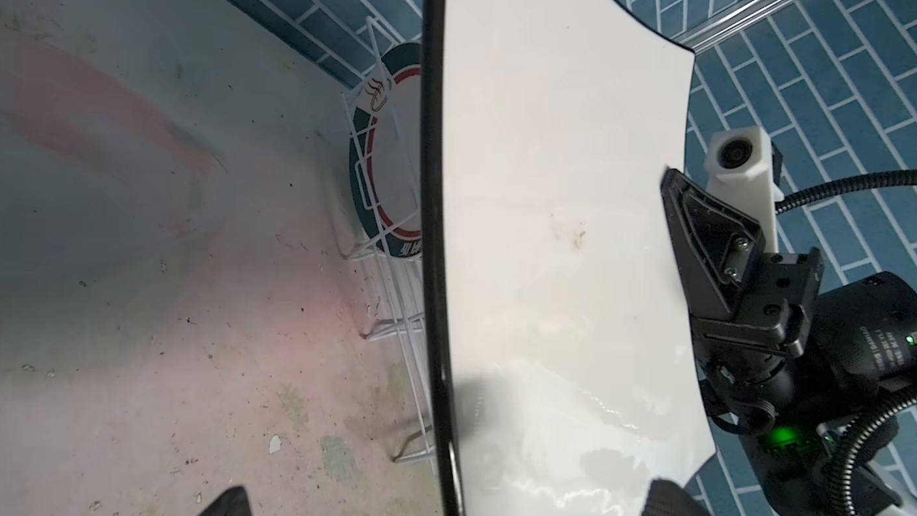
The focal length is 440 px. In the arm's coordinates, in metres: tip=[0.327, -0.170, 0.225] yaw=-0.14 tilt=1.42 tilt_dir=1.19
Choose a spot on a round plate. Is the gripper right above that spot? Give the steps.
Round plate: at (387, 103)
Where the gripper would land: (450, 488)
Offset right in the picture ≈ 0.061 m, after correcting for the viewing angle (in raw pixels, the point is left of the landing spot)
Offset up in the picture ≈ 0.391 m
Picture right, in the arm's axes = (cos(yaw), sin(yaw)) = (cos(-0.14), sin(-0.14)) = (0.990, -0.140)
Picture up, in the arm's axes = (-sin(yaw), cos(yaw)) = (0.140, 0.990)
Move = offset right × picture right + offset up × picture up = 0.061 × (0.990, -0.140) + 0.391 × (0.140, 0.990) = (0.115, 0.379) m
New position = tip + move = (0.327, -0.170) + (0.115, 0.379) = (0.442, 0.209) m
Length of the move = √(0.115² + 0.379²) = 0.396 m
Lined up (within 0.02 m)? 0.396 ≥ 0.02, so no
